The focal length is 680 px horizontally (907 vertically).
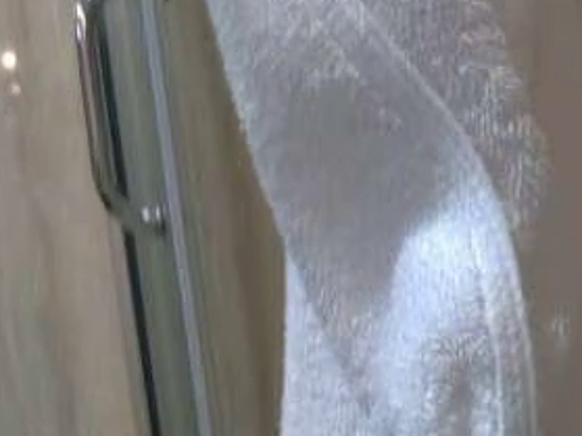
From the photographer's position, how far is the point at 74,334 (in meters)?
0.962

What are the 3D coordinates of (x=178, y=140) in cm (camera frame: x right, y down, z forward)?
(-8.1, -4.4, 54.3)

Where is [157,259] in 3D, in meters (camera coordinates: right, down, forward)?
(-0.103, 0.025, 0.575)

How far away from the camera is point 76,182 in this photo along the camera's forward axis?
0.962 m

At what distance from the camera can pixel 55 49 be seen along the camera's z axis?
38.33 inches

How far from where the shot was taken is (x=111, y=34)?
56.8 cm

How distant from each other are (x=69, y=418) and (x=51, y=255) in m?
0.161

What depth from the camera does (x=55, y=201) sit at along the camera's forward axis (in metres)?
0.965

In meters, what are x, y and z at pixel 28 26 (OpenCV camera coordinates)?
(-0.330, -0.185, 0.969)

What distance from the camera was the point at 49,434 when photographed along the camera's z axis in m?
0.952

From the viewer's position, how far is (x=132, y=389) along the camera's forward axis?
94.7 centimetres

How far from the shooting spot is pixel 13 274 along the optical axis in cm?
95.3

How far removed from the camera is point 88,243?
968 mm
